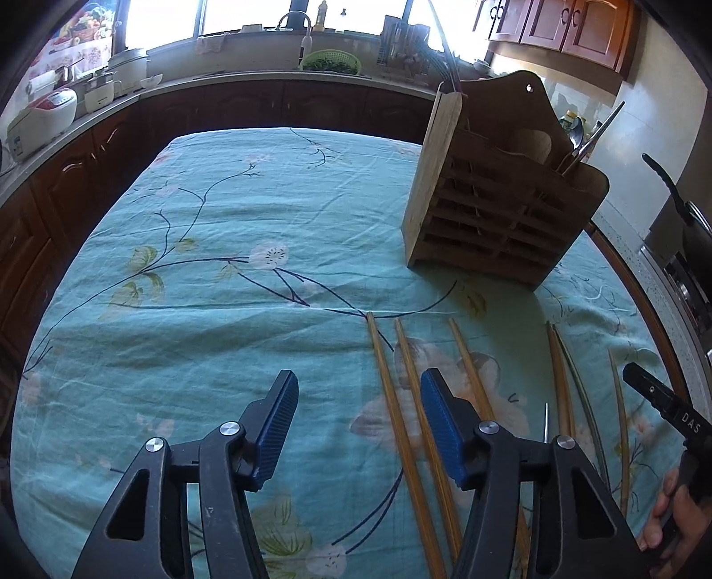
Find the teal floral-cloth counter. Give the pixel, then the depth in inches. column 200, row 290, 7 inches
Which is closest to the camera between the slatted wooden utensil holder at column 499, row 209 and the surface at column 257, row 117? The slatted wooden utensil holder at column 499, row 209 is in front.
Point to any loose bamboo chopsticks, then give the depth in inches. column 396, row 415, 6 inches
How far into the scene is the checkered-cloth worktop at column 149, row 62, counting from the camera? This photo doesn't show any checkered-cloth worktop.
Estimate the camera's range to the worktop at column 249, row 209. Around 10 inches.
